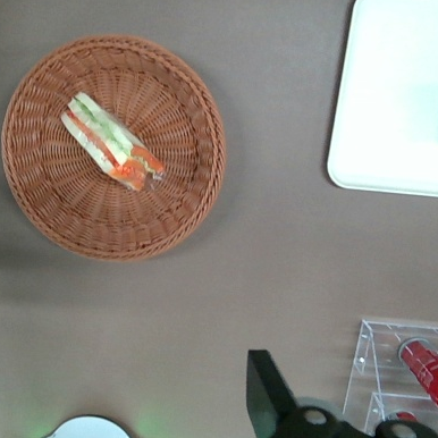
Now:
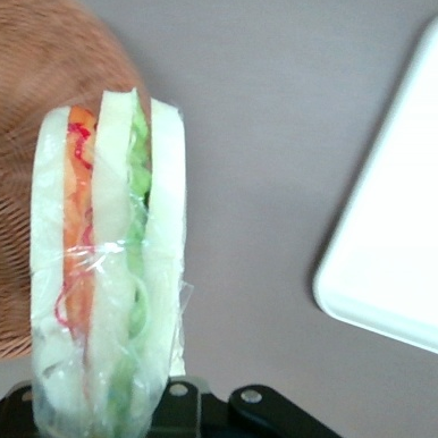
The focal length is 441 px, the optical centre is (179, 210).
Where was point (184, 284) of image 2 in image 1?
[249, 191]
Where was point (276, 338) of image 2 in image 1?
[313, 212]
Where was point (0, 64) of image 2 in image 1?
[117, 89]
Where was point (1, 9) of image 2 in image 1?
[115, 59]
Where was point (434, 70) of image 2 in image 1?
[364, 24]
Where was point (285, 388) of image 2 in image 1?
[328, 243]
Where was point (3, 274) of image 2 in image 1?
[142, 211]
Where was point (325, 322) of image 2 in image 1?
[340, 193]
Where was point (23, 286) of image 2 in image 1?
[155, 215]
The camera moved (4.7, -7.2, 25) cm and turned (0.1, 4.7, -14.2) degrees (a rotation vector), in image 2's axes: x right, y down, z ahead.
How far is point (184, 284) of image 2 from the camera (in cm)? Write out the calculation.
In image 1: (249, 191)
Lens distortion: small
Without the rotation = (249, 191) rotated by (-0.1, -4.7, 14.2) degrees = (215, 205)
Disparity in y = 205 - 284 = -79 px
Pixels from centre = 205 - 210 = -5 px
Depth = (focal length * move down - pixels from centre * move ahead) / disparity = (441 * (-7.2) - (-5) * 25) / (-79) = (-3175.2 - (-125)) / (-79) = -3050.2 / (-79) = 38.6 cm
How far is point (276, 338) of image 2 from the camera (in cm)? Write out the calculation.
In image 1: (313, 212)
Lens distortion: small
Without the rotation = (313, 212) rotated by (-0.1, -4.7, 14.2) degrees = (270, 240)
Disparity in y = 240 - 338 = -98 px
Pixels from centre = 240 - 210 = 30 px
Depth = (focal length * move down - pixels from centre * move ahead) / disparity = (441 * (-7.2) - 30 * 25) / (-98) = (-3175.2 - 750) / (-98) = -3925.2 / (-98) = 40.1 cm
